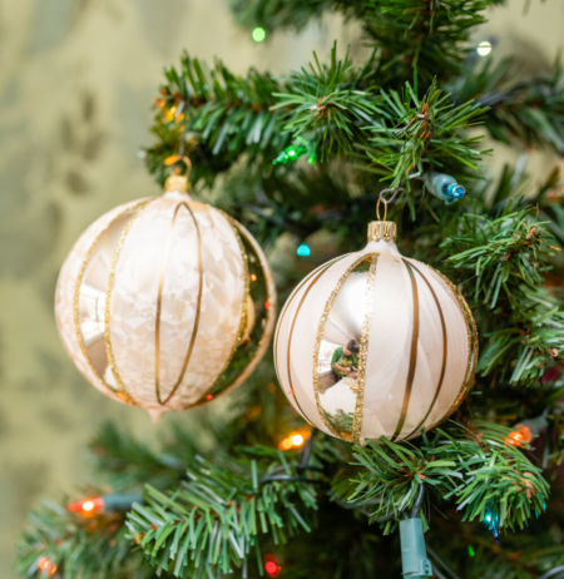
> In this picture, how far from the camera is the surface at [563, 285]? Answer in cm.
33.4 cm
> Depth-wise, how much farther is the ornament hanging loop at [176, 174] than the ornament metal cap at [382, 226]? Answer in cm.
4.7 cm
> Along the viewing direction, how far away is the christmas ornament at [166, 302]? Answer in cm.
25.1 cm
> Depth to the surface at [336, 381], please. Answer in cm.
22.5 cm
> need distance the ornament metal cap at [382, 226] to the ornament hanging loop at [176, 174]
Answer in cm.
9.7 cm
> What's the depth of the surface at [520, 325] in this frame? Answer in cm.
25.5 cm
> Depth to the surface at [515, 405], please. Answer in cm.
27.9 cm
